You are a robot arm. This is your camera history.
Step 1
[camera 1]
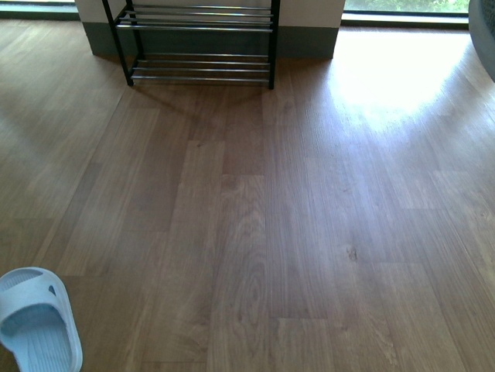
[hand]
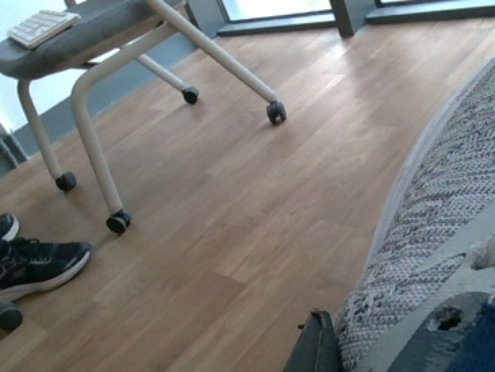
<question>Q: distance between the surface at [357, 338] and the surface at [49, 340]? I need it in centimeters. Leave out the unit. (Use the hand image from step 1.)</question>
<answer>118.4</answer>
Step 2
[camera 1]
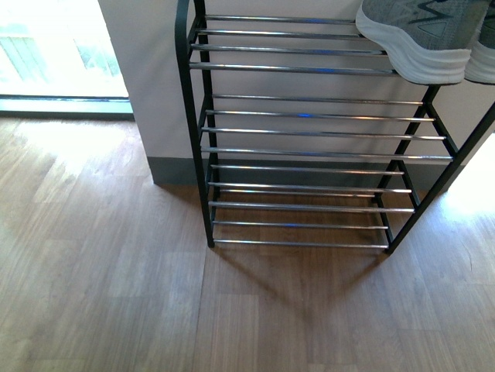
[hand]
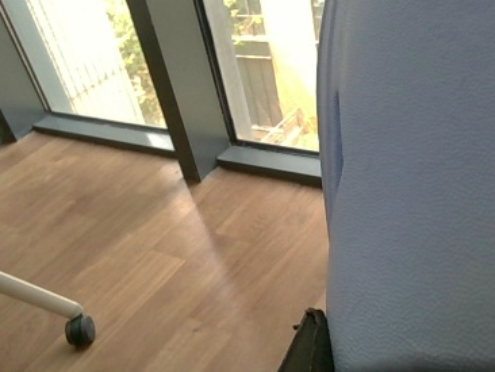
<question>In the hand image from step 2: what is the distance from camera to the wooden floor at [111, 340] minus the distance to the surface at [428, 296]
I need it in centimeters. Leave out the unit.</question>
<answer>96.0</answer>
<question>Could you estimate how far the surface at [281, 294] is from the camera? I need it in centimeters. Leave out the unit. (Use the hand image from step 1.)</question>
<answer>95.3</answer>
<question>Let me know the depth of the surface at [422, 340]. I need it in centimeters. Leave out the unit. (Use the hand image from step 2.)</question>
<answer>6.7</answer>
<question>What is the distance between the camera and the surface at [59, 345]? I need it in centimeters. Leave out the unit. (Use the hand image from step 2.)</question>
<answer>104.9</answer>
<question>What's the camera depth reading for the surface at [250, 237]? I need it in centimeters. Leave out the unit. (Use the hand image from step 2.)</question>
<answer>121.5</answer>
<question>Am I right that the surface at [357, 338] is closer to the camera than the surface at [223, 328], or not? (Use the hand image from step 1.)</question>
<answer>Yes</answer>
